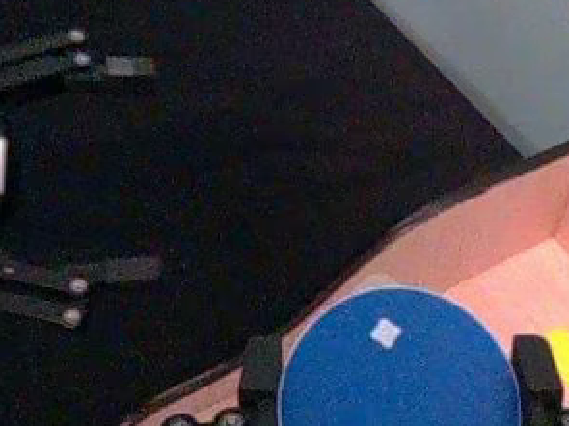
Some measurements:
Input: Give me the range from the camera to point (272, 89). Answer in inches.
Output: It's 19.0 in away.
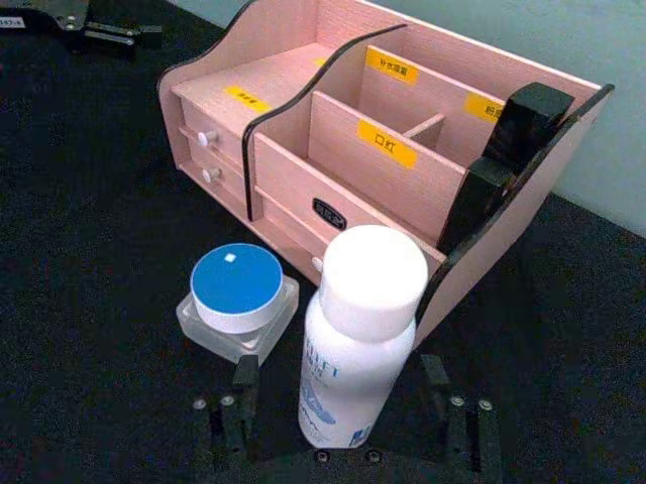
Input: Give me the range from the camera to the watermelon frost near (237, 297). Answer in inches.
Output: It's 8.8 in away.
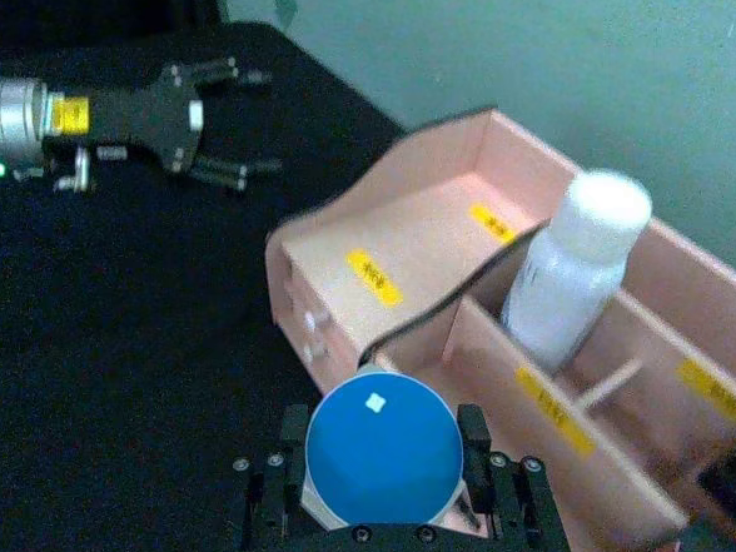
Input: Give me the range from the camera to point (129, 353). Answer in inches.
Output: It's 13.8 in away.
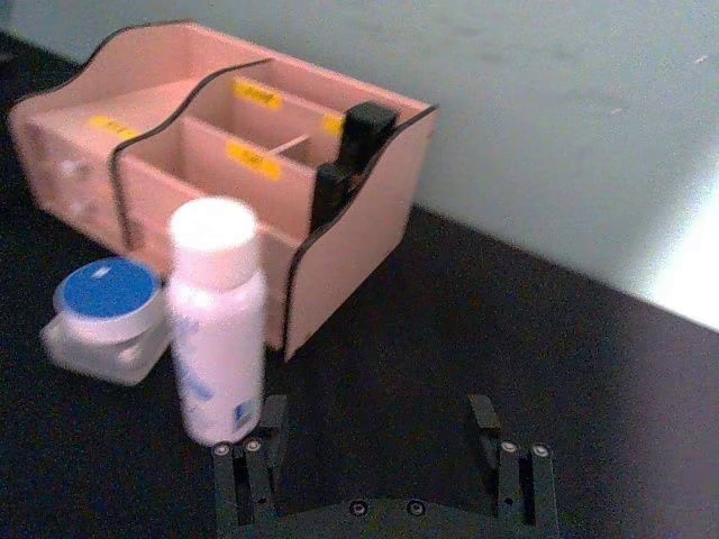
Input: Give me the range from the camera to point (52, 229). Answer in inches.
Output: It's 14.6 in away.
